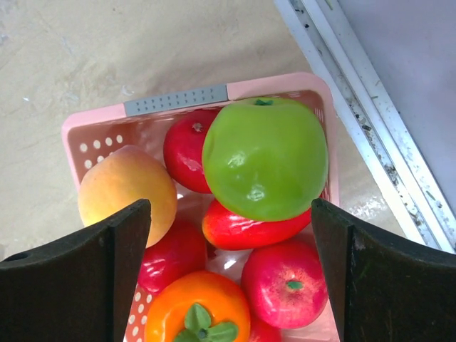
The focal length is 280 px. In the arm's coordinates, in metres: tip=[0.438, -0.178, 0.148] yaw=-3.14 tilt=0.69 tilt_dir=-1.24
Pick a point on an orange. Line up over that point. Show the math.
Orange: pixel (200, 313)
Spot straight below the gripper: (236, 197)
Offset right in the image: about -0.032 m
Offset up in the image: about -0.102 m
Image right, in the arm's axes = (cos(yaw), sin(yaw)) = (cos(-3.14), sin(-3.14)) = (-1.000, -0.002)
Image up, in the arm's axes = (-sin(yaw), cos(yaw)) = (0.002, -1.000)
Move = offset right * image right + offset up * image up = -0.032 * (-1.000, -0.002) + (-0.102) * (0.002, -1.000) = (0.032, 0.102) m
Target = tip + move = (0.438, -0.178) + (0.032, 0.102) = (0.470, -0.076) m
Length of the move = sqrt(0.032^2 + 0.102^2) = 0.107 m
Lined up before moving (within 0.02 m)? 0.107 >= 0.02, so no
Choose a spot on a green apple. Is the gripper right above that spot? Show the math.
Green apple: pixel (265, 159)
Spot straight below the gripper: (236, 197)
Offset right in the image: about 0.017 m
Offset up in the image: about 0.024 m
Image right, in the arm's axes = (cos(yaw), sin(yaw)) = (cos(-3.14), sin(-3.14)) = (-1.000, -0.002)
Image up, in the arm's axes = (-sin(yaw), cos(yaw)) = (0.002, -1.000)
Move = offset right * image right + offset up * image up = 0.017 * (-1.000, -0.002) + 0.024 * (0.002, -1.000) = (-0.017, -0.024) m
Target = tip + move = (0.438, -0.178) + (-0.017, -0.024) = (0.421, -0.202) m
Length of the move = sqrt((-0.017)^2 + (-0.024)^2) = 0.029 m
Lined up (within 0.02 m)? 0.029 >= 0.02, so no
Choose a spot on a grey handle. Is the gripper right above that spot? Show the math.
Grey handle: pixel (179, 100)
Spot straight below the gripper: (236, 197)
Offset right in the image: about -0.049 m
Offset up in the image: about 0.055 m
Image right, in the arm's axes = (cos(yaw), sin(yaw)) = (cos(-3.14), sin(-3.14)) = (-1.000, -0.002)
Image up, in the arm's axes = (-sin(yaw), cos(yaw)) = (0.002, -1.000)
Move = offset right * image right + offset up * image up = -0.049 * (-1.000, -0.002) + 0.055 * (0.002, -1.000) = (0.049, -0.055) m
Target = tip + move = (0.438, -0.178) + (0.049, -0.055) = (0.487, -0.233) m
Length of the move = sqrt(0.049^2 + (-0.055)^2) = 0.074 m
Lined up (within 0.02 m)? 0.074 >= 0.02, so no
